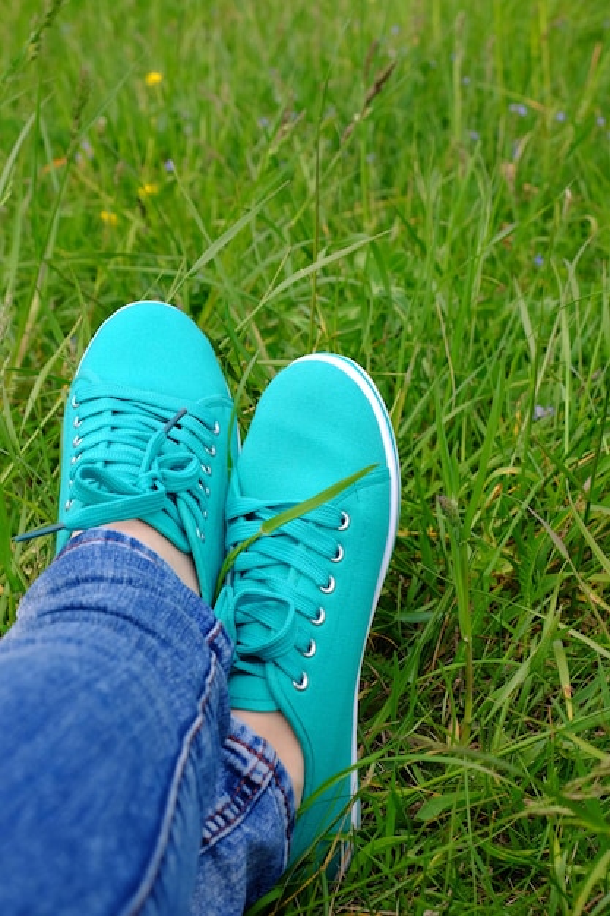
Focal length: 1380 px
[INFO] the turquoise sneaker near [312, 569] estimated length: 0.240 m
